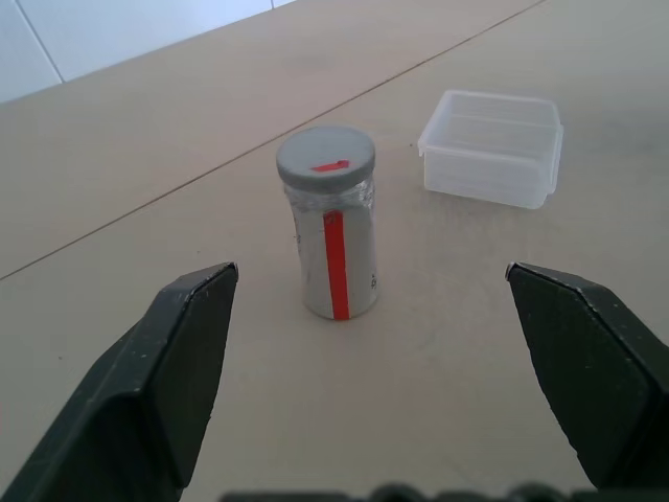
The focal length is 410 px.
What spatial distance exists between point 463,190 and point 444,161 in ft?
0.098

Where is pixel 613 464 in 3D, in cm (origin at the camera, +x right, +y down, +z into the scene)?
(4.4, 3.4, 6.5)

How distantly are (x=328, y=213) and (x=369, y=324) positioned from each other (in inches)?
3.25

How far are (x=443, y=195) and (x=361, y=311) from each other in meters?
0.129

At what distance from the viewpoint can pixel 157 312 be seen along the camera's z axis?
0.071 m

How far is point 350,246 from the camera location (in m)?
0.221

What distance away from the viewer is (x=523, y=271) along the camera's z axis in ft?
0.309

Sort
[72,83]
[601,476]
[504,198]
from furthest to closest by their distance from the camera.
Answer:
[72,83] > [504,198] > [601,476]

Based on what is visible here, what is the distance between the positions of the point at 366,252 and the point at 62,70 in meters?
0.642

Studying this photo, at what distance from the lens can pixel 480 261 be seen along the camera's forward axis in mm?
277

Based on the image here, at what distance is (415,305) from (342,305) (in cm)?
4.7

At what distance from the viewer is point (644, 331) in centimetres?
6.7

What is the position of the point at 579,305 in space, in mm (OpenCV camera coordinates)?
(44, 10, 74)

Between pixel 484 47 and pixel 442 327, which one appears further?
pixel 484 47

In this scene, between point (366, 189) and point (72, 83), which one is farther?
point (72, 83)

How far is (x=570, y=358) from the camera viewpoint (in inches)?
3.04

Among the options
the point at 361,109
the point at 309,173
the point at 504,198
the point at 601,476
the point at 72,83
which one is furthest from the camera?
the point at 72,83

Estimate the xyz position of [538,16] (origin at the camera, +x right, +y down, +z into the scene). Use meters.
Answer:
(0.302, -0.354, 0.609)

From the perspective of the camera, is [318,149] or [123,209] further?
[123,209]

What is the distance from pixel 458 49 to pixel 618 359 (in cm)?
57.0

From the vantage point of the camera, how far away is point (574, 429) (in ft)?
0.247

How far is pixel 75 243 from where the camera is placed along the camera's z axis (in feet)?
1.119

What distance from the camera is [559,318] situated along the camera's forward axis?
0.265ft
